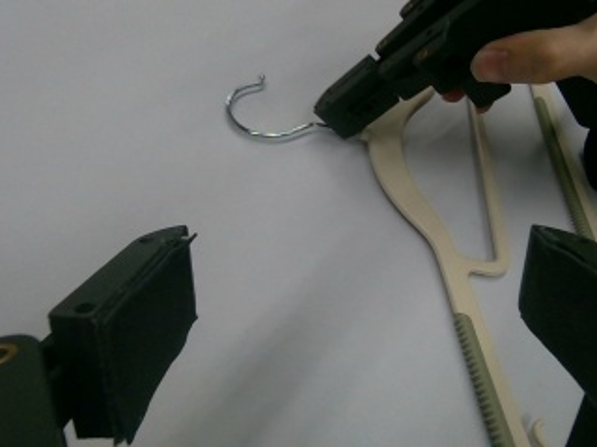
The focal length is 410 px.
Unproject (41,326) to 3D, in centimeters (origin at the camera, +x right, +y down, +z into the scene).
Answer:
(-9.2, 3.7, 14.9)

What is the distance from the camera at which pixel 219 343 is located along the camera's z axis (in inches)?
5.97

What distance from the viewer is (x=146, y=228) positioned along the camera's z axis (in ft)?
0.586

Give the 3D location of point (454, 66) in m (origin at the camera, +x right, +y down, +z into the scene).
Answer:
(0.066, -0.067, 0.168)

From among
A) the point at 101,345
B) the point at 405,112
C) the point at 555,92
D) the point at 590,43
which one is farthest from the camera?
the point at 555,92

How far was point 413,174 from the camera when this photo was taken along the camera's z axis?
0.216 meters

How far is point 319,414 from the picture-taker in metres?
0.140

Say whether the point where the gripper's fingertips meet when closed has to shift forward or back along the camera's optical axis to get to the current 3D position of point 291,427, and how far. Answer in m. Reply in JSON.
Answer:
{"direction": "forward", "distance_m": 0.024}

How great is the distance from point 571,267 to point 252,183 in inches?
5.83

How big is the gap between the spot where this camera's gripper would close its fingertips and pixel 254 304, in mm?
64

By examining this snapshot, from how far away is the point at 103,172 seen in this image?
19.5 centimetres

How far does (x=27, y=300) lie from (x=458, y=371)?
165 millimetres

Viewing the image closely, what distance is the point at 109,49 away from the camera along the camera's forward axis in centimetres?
25.4

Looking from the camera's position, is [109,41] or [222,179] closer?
[222,179]

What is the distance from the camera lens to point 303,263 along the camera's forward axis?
17.6 cm

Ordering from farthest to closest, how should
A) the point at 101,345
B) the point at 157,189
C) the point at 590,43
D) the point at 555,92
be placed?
the point at 555,92
the point at 157,189
the point at 590,43
the point at 101,345

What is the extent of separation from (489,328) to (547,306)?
88mm

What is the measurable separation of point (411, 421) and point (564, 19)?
0.519ft

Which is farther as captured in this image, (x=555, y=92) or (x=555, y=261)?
(x=555, y=92)

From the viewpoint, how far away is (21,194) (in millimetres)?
182

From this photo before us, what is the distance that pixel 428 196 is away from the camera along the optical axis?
0.208 m

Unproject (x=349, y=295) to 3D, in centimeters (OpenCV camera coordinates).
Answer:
(2.2, 3.0, 16.9)

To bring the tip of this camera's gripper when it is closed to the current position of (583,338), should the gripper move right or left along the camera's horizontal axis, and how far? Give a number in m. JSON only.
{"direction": "right", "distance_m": 0.040}

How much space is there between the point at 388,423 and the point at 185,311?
90 mm

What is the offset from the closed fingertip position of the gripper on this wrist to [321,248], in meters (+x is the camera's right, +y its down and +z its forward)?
(-0.004, 0.004, 0.069)

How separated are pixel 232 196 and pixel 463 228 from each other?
114 millimetres

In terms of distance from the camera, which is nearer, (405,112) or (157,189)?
(157,189)
